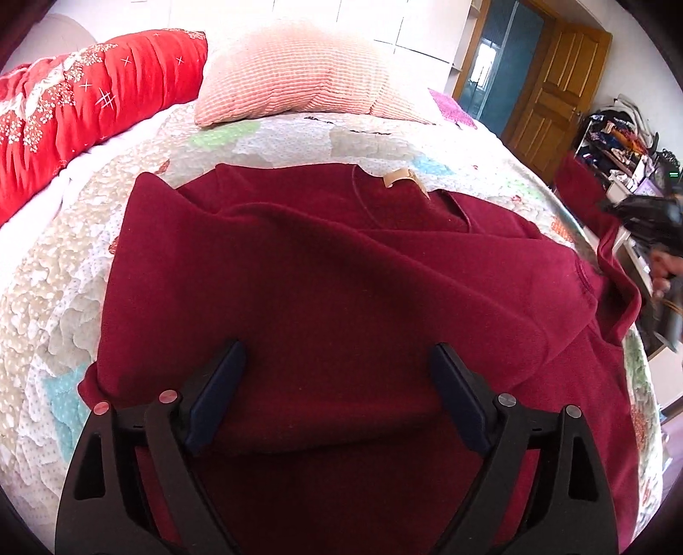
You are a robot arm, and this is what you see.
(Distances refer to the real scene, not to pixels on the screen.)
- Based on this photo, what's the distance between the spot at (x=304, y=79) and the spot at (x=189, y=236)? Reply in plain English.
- They're about 28.4 centimeters apart.
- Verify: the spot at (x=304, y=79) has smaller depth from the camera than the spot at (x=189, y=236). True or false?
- False.
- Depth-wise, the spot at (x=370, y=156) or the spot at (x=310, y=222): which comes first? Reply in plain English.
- The spot at (x=310, y=222), it seems.
